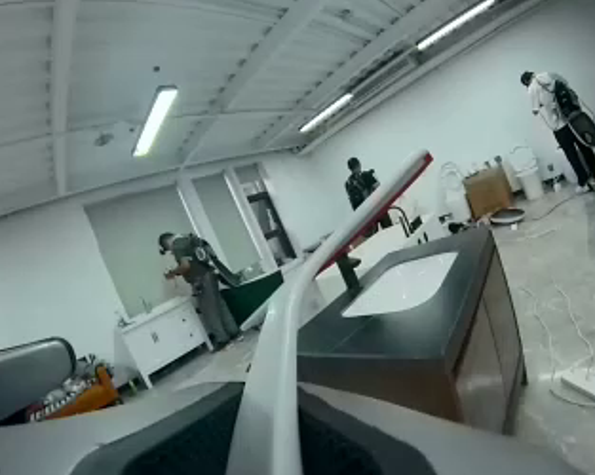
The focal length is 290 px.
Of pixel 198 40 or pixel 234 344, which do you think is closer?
pixel 198 40

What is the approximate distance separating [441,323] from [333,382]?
0.960ft

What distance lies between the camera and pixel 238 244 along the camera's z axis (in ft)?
16.499

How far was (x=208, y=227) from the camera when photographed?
15.285 feet

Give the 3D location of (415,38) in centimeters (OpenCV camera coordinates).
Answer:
(185.1, -299.8, 381.3)

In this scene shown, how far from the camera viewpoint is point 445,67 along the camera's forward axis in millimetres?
4167

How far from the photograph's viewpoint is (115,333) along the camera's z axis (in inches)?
128.11

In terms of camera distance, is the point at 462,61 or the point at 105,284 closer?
the point at 105,284

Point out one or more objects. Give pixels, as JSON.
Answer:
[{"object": "squeegee", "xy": [293, 316]}]

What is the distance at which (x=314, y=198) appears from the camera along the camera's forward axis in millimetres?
6273

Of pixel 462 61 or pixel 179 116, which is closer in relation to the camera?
pixel 179 116

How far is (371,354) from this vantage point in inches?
22.64

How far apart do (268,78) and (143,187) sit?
2.527 meters

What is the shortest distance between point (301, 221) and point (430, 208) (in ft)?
8.238

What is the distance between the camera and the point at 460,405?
492 millimetres

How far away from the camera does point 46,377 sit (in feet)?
0.299

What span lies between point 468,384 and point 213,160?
5230 millimetres

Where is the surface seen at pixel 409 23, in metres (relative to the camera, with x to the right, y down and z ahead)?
(1.515, -2.756, 3.197)
